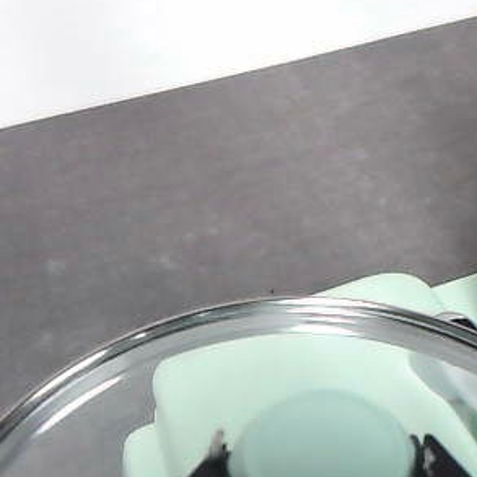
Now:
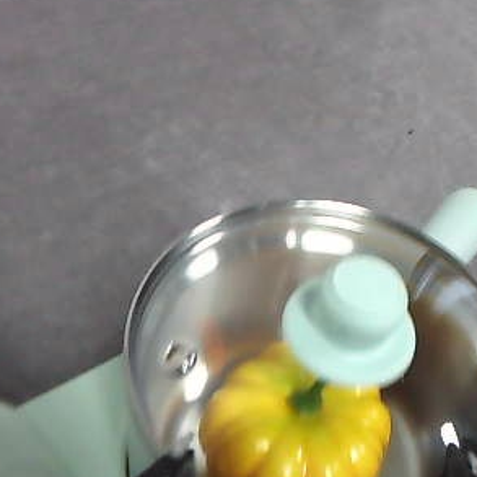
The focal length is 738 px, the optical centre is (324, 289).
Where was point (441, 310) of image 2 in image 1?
out of view
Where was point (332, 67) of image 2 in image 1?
out of view
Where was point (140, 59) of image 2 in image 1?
out of view
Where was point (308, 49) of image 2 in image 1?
out of view
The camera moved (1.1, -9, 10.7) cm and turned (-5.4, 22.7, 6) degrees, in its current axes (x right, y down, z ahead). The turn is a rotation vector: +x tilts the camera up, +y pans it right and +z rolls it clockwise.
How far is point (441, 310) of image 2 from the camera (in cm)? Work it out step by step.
Match in image 1: out of view, so can't triangulate
Depth: about 33.1 cm
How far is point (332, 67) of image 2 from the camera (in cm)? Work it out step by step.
Match in image 1: out of view, so can't triangulate
Depth: about 64.4 cm
